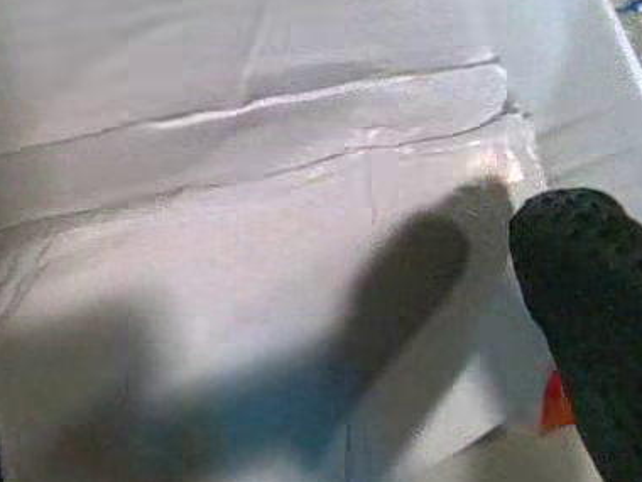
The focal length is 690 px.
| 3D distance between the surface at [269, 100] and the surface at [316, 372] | 0.039 m |
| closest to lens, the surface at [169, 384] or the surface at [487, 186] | the surface at [169, 384] |
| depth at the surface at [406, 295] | 0.099 m |
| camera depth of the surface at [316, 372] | 0.096 m |
